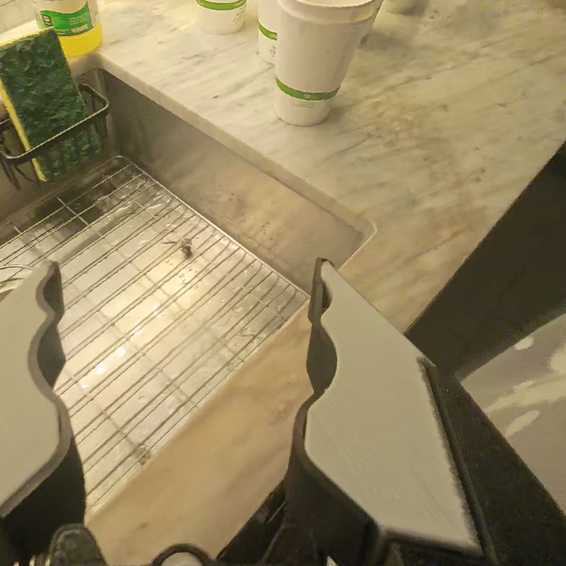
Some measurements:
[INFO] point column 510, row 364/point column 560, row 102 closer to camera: Point column 510, row 364
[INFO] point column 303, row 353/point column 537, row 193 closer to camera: Point column 303, row 353
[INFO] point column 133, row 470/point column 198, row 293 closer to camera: Point column 133, row 470
